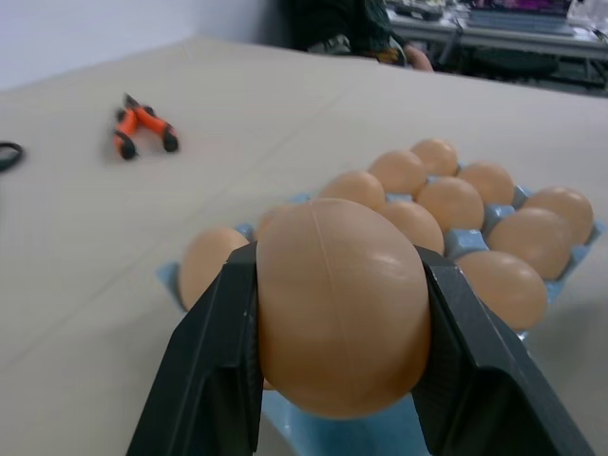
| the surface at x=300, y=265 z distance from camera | 73 mm |
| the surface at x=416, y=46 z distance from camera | 1296 mm |
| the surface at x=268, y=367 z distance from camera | 73 mm |
